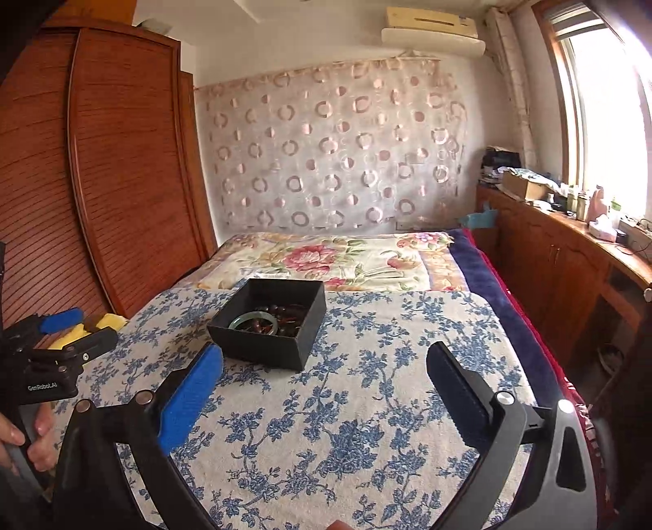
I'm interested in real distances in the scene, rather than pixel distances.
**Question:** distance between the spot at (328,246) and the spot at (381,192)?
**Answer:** Roughly 0.96 meters.

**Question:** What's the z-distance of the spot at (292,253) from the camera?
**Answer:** Roughly 1.37 meters.

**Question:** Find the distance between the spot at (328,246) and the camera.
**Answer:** Roughly 1.38 meters.

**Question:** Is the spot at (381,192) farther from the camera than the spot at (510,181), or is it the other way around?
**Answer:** The spot at (381,192).

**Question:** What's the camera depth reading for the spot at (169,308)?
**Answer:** Roughly 0.45 meters.

